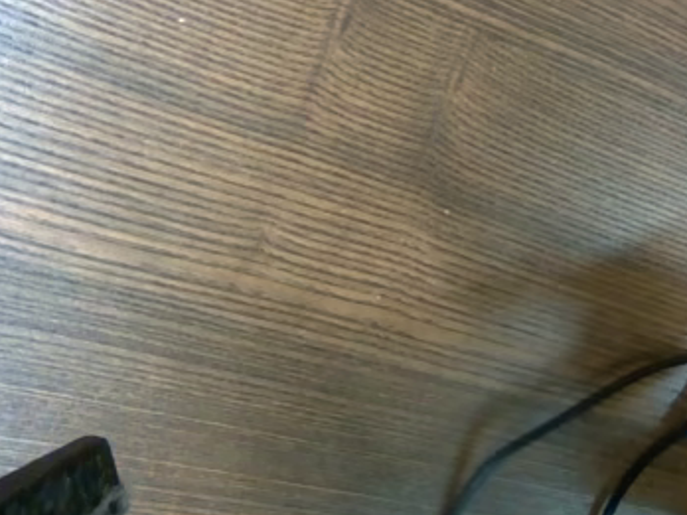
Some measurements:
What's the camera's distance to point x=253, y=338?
19.2 centimeters
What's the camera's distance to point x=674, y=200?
20.1 centimeters
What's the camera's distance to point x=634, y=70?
18.9 centimeters
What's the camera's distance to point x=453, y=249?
19.4 centimeters
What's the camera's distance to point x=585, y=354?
21.0 centimeters
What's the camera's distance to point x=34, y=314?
18.2 centimeters
